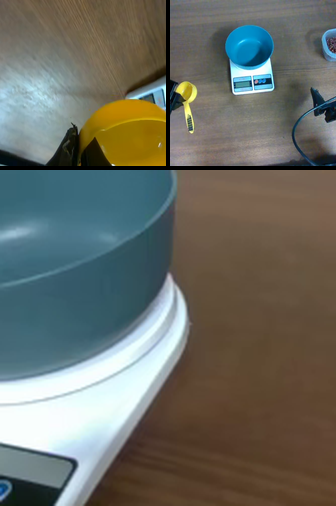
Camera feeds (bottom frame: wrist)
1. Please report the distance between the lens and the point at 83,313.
about 30.2 cm
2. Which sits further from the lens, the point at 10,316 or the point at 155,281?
the point at 155,281
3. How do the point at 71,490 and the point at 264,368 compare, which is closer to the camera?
the point at 71,490
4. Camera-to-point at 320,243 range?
about 47.4 cm
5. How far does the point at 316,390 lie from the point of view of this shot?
about 35.1 cm
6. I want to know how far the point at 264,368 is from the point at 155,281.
about 8.6 cm
